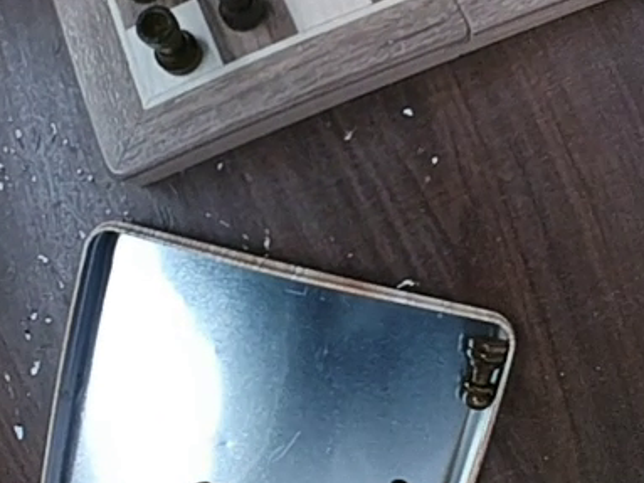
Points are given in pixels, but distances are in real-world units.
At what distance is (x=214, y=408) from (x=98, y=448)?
0.182ft

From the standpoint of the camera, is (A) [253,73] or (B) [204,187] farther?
(B) [204,187]

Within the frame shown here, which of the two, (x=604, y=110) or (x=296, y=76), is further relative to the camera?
(x=604, y=110)

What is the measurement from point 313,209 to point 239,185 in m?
0.03

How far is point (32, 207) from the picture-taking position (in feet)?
0.73

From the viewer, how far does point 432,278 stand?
0.717 ft

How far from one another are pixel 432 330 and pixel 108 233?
0.434 ft

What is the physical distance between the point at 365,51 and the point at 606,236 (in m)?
0.12

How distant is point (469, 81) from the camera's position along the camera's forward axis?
0.22m

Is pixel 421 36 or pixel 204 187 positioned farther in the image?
pixel 204 187

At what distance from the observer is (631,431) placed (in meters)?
0.21

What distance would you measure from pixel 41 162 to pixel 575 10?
0.24 m

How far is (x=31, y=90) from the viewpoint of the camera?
223mm

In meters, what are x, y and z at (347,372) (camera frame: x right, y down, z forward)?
(0.010, 0.050, 0.216)

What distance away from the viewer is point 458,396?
0.21 metres

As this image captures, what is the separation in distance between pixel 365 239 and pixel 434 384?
0.06m

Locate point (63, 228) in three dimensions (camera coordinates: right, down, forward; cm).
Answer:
(-10.8, -0.5, 22.2)

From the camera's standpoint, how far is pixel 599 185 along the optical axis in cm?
21.8

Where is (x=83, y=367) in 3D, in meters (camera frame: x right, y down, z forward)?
(-0.097, 0.053, 0.218)

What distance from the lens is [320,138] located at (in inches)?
8.67

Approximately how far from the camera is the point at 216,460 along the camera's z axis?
0.22 meters
